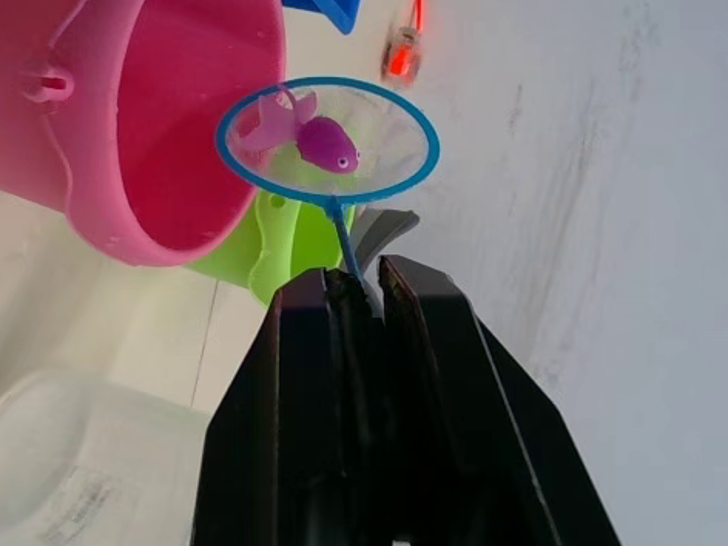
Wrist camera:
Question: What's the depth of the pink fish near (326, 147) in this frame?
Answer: 18.8 cm

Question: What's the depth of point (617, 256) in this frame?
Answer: 76.3 cm

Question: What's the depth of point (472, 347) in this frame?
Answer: 6.8 cm

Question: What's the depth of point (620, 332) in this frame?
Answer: 77.4 cm

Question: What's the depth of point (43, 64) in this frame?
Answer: 14.1 cm

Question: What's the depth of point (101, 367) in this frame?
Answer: 32.9 cm

